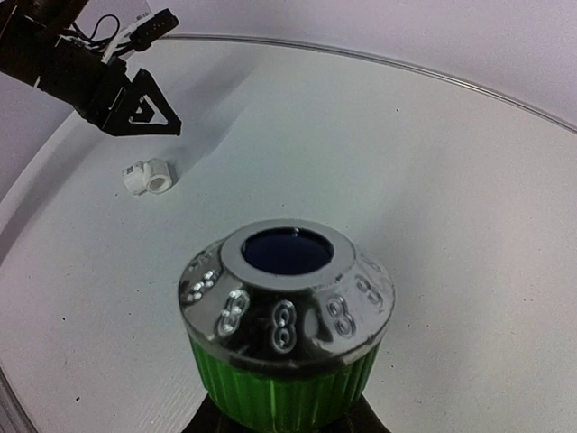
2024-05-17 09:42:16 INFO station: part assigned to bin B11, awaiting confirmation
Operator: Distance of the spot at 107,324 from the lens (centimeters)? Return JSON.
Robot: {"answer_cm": 30.1}
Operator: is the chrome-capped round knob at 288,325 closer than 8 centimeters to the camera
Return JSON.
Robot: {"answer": true}
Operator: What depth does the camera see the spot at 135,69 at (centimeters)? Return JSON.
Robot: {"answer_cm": 58.5}
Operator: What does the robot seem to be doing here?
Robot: Picking up and handling small parts
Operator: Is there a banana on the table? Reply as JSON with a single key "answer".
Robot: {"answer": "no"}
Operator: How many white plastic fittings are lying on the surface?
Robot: There is one white plastic fitting.
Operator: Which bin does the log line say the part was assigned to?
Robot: Bin B11
